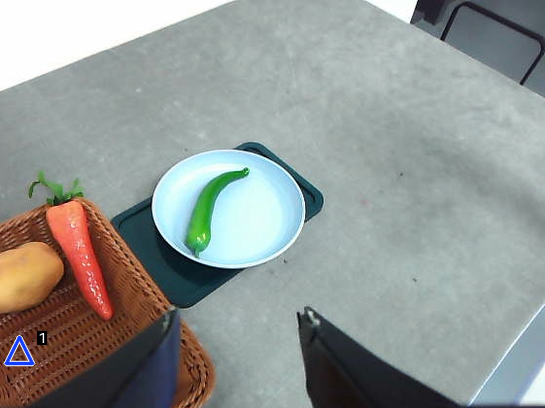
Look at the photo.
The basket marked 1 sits 16.3 in from the gripper's fingertips.
